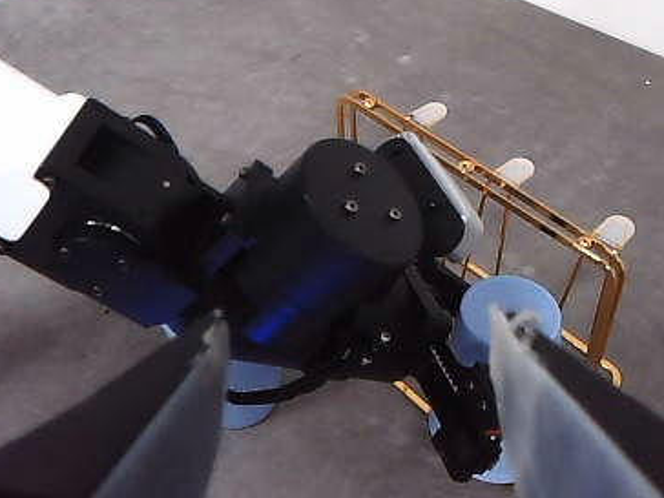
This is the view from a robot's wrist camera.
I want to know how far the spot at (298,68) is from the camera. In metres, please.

Roughly 0.860 m.

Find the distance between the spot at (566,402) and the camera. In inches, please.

4.0 in from the camera.

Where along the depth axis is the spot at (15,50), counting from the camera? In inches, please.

Roughly 34.7 in.

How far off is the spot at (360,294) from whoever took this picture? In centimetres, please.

34.5 cm, roughly.

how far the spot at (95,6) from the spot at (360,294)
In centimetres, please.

They're about 72.1 cm apart.

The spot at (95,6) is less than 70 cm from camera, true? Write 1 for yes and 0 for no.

0

